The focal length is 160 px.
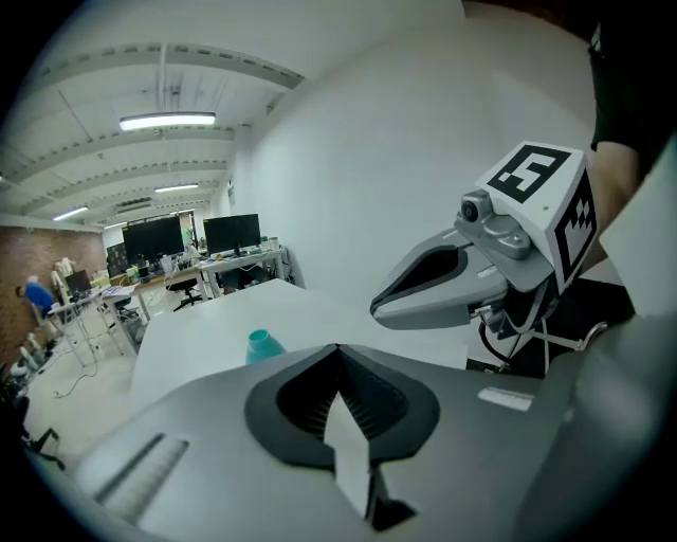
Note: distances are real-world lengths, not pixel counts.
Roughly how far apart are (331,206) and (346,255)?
43.4 centimetres

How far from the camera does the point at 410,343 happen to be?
0.31 m

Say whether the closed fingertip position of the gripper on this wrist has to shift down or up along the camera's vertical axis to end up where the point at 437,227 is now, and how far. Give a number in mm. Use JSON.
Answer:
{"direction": "up", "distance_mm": 286}

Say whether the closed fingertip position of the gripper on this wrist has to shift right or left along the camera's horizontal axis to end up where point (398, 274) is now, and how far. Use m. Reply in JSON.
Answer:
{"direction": "right", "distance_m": 0.049}

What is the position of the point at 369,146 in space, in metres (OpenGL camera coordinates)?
(0.225, 0.835, -0.933)

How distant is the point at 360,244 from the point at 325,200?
1.671 feet

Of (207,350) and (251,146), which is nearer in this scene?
(207,350)

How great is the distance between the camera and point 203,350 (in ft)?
0.94

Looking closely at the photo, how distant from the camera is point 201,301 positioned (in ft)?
6.68

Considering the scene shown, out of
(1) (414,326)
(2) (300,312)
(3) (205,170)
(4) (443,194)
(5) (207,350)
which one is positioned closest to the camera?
(1) (414,326)

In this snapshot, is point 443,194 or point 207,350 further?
point 443,194

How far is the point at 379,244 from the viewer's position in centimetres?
109.8

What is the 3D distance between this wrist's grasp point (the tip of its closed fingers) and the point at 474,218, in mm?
140

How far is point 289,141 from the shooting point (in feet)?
4.76

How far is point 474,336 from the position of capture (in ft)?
2.45

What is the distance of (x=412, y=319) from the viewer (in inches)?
4.27

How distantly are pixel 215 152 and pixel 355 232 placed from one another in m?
3.76

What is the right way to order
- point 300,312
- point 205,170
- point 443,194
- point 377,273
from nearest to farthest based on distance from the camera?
point 300,312
point 443,194
point 377,273
point 205,170

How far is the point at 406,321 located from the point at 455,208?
92.0 cm

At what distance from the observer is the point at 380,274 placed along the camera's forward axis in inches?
45.32

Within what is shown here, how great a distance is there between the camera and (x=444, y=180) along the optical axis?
713mm

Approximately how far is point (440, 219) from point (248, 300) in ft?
3.39

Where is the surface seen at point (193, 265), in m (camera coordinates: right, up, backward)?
(-1.292, 0.022, -1.146)

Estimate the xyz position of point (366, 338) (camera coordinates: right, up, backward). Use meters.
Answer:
(0.066, -0.159, -0.338)

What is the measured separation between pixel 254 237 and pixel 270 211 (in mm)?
560

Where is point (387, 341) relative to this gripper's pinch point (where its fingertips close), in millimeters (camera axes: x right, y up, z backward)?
(103, -109, -213)

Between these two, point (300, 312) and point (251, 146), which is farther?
point (251, 146)
